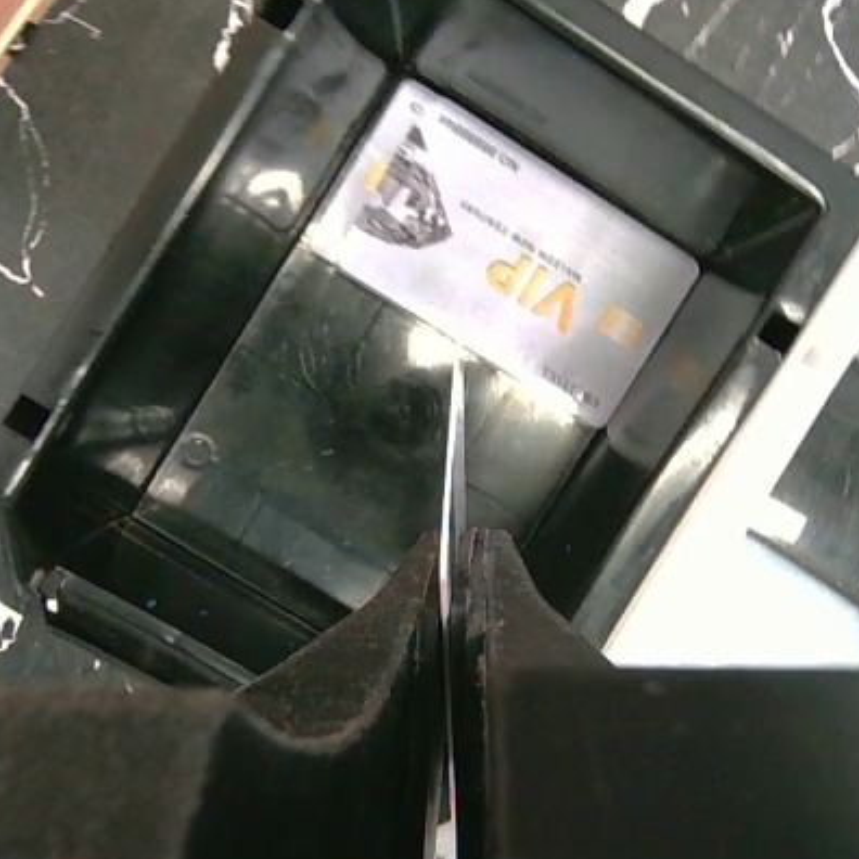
Q1. If I wanted my jaws lined up with the white credit card located at (447,218), how far would I slide sideways?
A1. Left 0.2 inches.

Q2. For this image, determine the depth of the white credit card located at (447,218).
A2. 9.1 inches.

